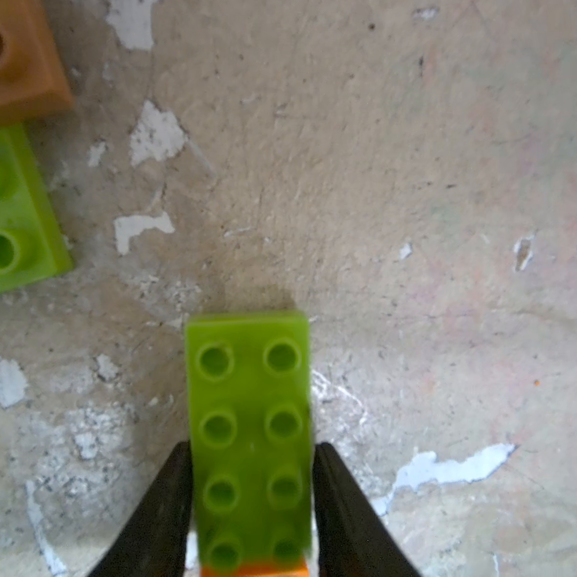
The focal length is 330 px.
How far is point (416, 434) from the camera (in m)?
0.105
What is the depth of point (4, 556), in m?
0.096
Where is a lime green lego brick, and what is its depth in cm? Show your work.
Pixel: (247, 351)
Edges: (191, 445), (311, 438)
Apparent size = sqrt((311 - 191)**2 + (445 - 438)**2) = 120 px
Real size ~ 3.0 cm
Depth = focal length * real size / apparent size = 330 * 3.0 / 120 = 8.2 cm
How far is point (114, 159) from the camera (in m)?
0.086
